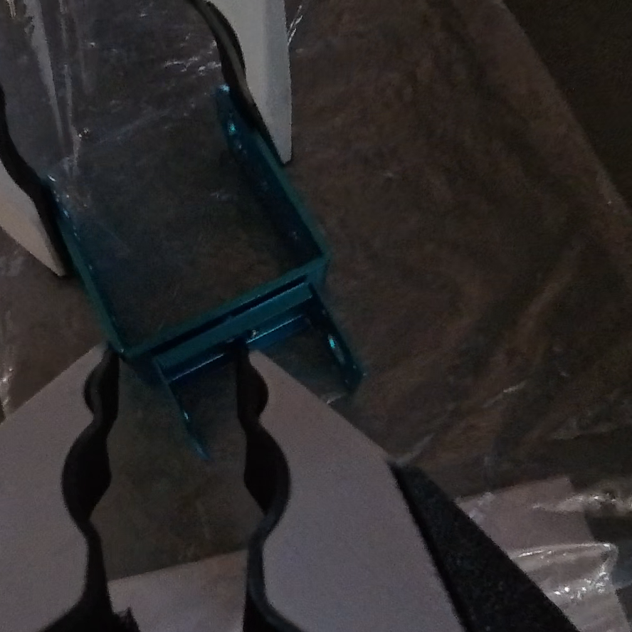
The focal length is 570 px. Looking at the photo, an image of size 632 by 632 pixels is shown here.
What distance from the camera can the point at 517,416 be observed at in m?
0.157

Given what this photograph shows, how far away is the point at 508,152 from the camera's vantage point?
0.186 metres

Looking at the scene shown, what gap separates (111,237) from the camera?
169 millimetres

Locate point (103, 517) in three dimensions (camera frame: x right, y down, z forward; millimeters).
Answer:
(-56, 53, 137)

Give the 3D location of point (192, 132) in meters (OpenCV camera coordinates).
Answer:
(-0.040, -0.055, 0.184)

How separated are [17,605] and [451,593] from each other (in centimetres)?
5.5

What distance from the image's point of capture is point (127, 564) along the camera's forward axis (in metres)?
0.133

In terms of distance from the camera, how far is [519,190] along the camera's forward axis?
182 millimetres

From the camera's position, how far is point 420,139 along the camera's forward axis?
186mm

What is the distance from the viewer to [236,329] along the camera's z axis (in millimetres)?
141

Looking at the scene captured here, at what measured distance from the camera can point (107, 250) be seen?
0.167 m

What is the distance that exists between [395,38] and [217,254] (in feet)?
0.286

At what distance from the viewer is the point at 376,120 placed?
0.617 ft

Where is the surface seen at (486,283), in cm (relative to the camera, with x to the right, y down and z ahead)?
(4.2, -0.7, 17.0)
